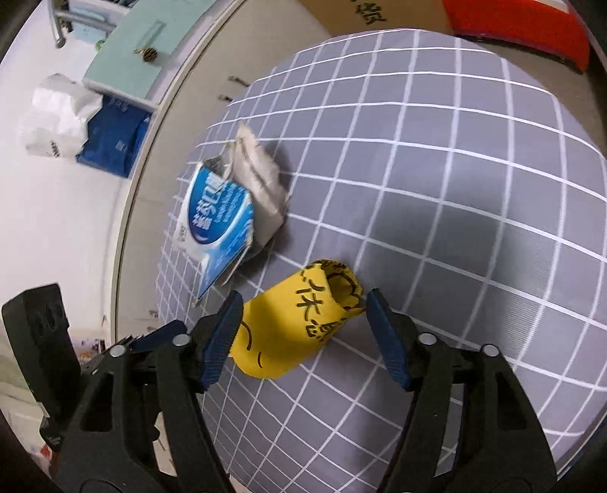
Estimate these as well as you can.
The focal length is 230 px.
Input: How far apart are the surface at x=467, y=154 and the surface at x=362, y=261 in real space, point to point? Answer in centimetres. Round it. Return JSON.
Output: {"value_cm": 9}
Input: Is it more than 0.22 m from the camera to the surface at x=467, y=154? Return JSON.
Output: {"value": false}
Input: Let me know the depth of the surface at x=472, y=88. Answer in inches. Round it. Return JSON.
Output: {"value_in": 4}
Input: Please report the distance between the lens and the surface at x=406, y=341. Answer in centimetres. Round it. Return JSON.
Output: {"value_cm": 8}
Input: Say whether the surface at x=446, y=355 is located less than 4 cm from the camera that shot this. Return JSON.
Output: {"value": false}
